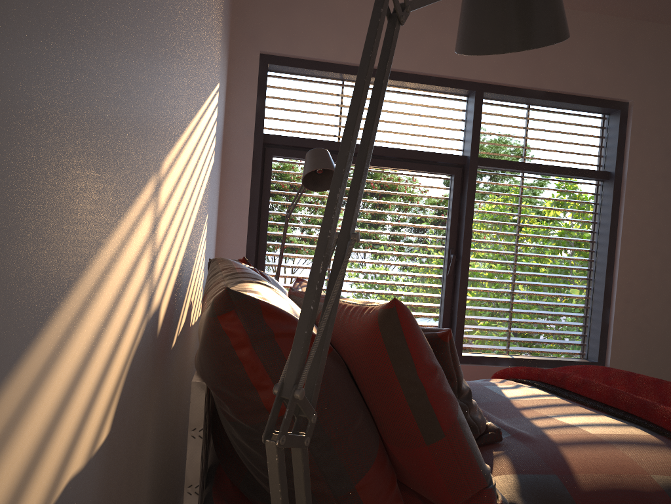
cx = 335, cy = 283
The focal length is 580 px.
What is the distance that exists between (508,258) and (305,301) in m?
3.96

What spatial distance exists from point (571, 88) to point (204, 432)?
3.77 m

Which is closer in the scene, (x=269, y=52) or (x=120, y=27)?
(x=120, y=27)

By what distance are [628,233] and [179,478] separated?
3.53 meters

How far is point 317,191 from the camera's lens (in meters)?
2.97

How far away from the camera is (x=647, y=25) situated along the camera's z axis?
4.11m

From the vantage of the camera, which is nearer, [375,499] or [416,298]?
[375,499]

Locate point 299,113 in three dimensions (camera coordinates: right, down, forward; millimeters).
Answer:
(-245, -1146, 3914)

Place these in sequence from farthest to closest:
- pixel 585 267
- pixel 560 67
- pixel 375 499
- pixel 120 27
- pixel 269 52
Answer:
pixel 585 267 → pixel 560 67 → pixel 269 52 → pixel 375 499 → pixel 120 27

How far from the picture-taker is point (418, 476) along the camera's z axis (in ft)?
4.36

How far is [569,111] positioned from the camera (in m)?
4.23

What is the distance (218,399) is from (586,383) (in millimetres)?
1730

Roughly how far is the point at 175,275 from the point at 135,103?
725 millimetres

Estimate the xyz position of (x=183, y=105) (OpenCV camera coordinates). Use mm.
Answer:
(-365, -428, 1392)

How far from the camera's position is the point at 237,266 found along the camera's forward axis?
163cm

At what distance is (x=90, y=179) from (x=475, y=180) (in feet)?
12.0

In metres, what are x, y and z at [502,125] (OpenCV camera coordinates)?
(1.19, -1.14, 4.15)

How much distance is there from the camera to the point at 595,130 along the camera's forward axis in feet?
14.0

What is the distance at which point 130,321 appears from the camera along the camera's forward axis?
902 mm

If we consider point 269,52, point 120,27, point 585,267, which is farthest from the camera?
point 585,267

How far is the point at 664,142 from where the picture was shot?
4169 mm

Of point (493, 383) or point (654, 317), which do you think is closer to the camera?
point (493, 383)

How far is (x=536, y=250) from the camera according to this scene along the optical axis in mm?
4235
